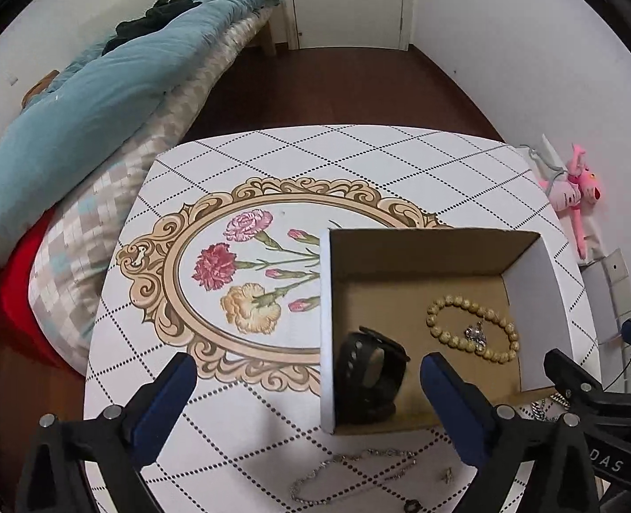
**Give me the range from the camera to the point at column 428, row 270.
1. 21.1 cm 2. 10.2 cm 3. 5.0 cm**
1. 21.1 cm

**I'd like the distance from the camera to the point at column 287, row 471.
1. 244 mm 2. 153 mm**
2. 153 mm

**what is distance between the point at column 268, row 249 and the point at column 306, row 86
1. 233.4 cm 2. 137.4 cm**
2. 137.4 cm

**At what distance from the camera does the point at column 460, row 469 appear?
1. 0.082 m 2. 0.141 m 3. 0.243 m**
2. 0.141 m

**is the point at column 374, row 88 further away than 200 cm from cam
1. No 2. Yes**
1. No

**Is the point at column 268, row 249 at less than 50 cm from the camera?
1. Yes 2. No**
1. Yes

